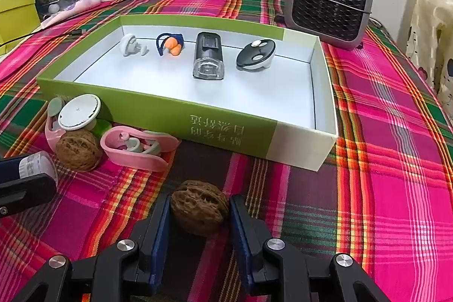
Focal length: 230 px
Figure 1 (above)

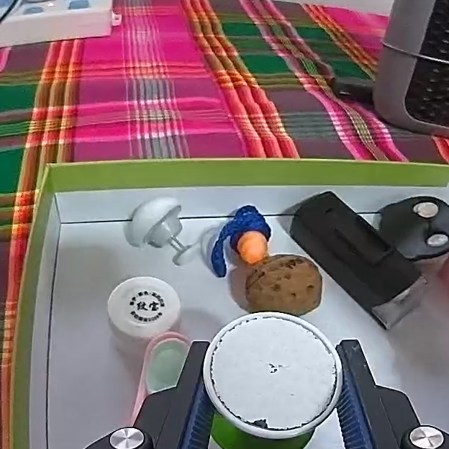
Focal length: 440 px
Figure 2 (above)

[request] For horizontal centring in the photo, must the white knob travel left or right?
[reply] right
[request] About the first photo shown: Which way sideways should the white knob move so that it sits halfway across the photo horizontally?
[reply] right
